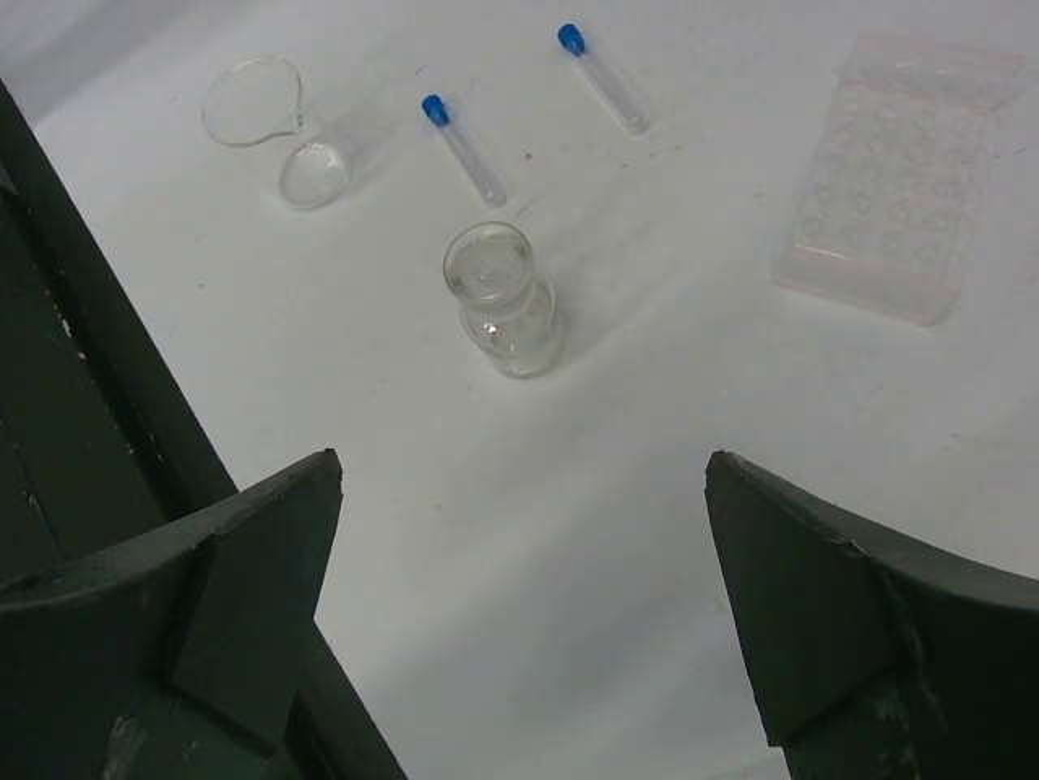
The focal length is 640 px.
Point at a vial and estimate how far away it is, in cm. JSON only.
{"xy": [507, 301], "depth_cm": 26.1}
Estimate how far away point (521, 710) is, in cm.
29.3
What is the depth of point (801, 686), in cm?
9.8
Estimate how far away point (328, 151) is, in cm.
40.7
